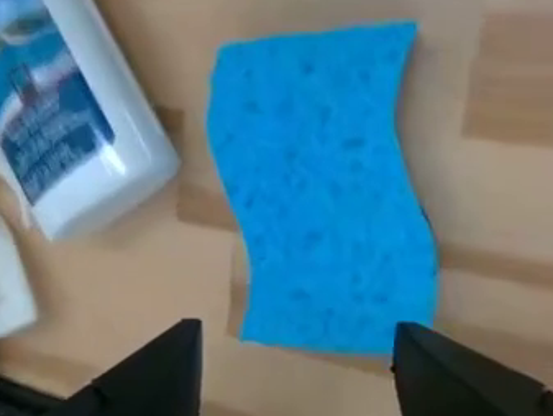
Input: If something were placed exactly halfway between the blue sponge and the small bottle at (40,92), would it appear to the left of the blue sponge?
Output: Yes
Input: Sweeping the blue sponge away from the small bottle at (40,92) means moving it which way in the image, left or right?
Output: Right
